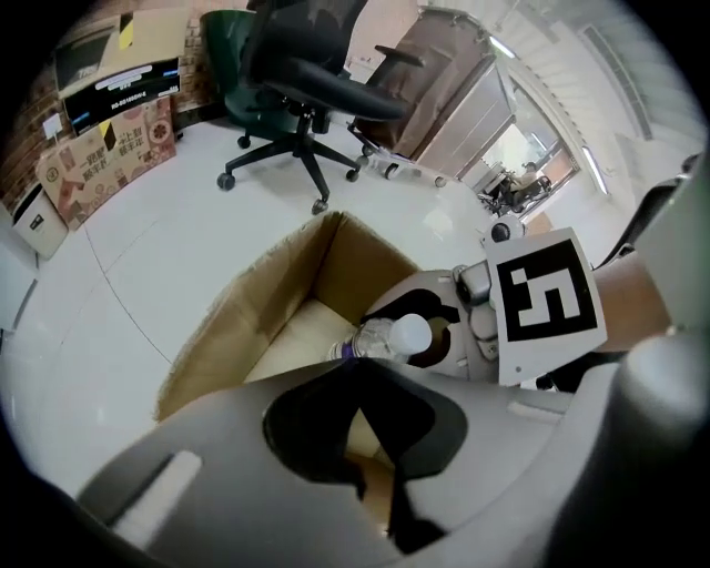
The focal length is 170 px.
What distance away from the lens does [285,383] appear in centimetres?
6.4

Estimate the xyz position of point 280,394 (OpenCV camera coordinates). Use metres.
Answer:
(-0.031, 0.046, 0.055)

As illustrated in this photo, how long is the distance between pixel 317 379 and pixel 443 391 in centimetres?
5.6

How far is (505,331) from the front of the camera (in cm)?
7.9

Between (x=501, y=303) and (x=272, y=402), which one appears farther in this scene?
(x=501, y=303)

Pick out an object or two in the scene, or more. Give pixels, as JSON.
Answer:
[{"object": "white cap", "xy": [412, 332]}, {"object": "black office chair", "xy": [302, 80]}, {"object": "open cardboard box", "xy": [253, 302]}]

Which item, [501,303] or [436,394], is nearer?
[436,394]

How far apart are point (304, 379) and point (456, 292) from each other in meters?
0.124

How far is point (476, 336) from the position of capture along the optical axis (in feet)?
0.336

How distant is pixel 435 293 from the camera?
0.137 meters

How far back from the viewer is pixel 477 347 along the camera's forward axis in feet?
0.330

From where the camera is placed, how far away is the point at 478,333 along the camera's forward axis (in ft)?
0.330

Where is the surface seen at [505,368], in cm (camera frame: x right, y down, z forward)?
(8.1, 5.0, 6.8)

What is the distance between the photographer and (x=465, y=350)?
0.108m

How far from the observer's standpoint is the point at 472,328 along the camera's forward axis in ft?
0.348

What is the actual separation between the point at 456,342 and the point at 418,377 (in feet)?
0.203

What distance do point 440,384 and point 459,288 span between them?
8.2 cm
